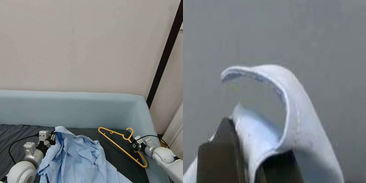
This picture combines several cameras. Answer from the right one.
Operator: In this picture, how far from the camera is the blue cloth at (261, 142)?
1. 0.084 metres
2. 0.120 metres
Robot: 2
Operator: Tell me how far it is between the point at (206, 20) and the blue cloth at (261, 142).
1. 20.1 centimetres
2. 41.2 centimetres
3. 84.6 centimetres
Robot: 2
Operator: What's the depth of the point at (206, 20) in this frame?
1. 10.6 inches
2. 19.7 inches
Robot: 2
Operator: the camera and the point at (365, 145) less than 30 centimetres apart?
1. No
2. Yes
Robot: 1
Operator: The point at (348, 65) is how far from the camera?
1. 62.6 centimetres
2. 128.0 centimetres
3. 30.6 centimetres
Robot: 1
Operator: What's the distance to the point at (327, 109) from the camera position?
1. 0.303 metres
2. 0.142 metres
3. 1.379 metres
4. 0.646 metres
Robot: 4
